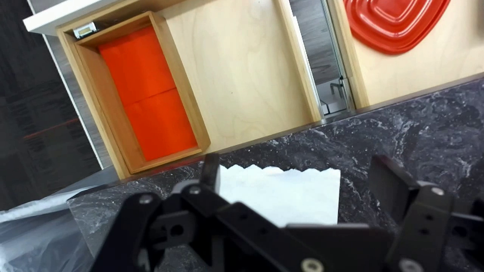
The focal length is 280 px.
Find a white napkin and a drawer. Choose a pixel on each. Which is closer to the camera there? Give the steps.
White napkin: pixel (293, 195), depth ≈ 40.4 cm
Drawer: pixel (232, 47), depth ≈ 52.6 cm
Depths: 40.4 < 52.6
Answer: white napkin
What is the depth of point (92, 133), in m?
1.430
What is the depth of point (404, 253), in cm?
7.3
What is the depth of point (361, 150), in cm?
37.9
